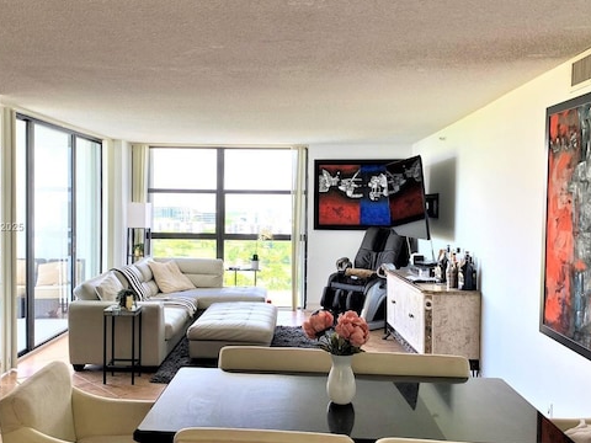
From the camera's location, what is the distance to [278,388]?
242 centimetres

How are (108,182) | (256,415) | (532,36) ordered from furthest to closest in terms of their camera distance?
(108,182), (532,36), (256,415)

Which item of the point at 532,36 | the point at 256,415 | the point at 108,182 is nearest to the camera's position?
the point at 256,415

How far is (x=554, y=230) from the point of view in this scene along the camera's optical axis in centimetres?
340

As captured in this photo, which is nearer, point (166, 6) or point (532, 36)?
point (166, 6)

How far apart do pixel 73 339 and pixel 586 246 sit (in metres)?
4.15

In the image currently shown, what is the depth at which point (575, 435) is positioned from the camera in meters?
2.17

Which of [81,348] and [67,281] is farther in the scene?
[67,281]

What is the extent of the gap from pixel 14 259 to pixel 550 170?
175 inches

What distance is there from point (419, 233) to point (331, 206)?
2.45 metres

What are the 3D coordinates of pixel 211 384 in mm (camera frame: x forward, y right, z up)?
(2425, -381, -735)

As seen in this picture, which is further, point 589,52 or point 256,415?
point 589,52

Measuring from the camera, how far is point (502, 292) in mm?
4352

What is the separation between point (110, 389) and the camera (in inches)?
174

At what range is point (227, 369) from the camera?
2.70 m

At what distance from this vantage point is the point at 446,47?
304 centimetres

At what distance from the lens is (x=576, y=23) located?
2.66 metres

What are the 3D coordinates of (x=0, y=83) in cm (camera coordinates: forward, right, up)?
(387, -216, 102)

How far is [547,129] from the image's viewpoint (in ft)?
11.6

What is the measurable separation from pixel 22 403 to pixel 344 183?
21.4 feet

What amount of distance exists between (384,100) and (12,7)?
2.97 metres

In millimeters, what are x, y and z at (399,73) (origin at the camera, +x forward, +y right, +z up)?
(3621, 675, 969)

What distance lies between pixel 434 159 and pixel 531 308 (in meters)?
3.26
